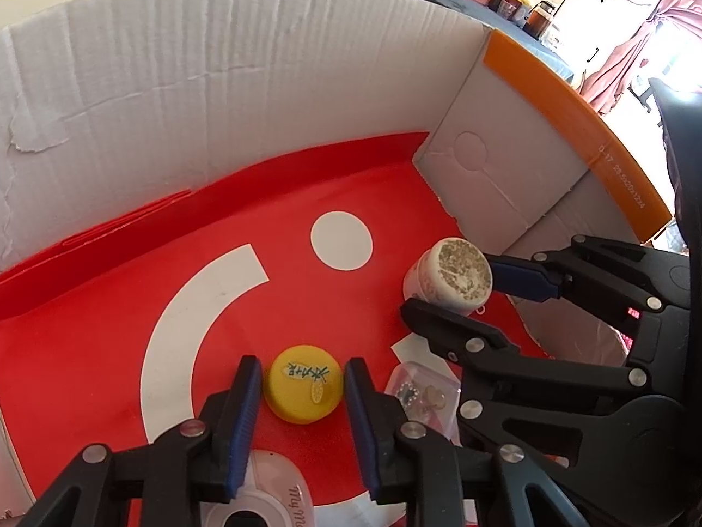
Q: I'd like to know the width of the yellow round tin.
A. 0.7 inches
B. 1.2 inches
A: B
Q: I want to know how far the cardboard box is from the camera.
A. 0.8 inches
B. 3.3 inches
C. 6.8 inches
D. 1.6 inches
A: B
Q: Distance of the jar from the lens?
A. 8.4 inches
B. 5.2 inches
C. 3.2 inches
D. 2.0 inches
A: B
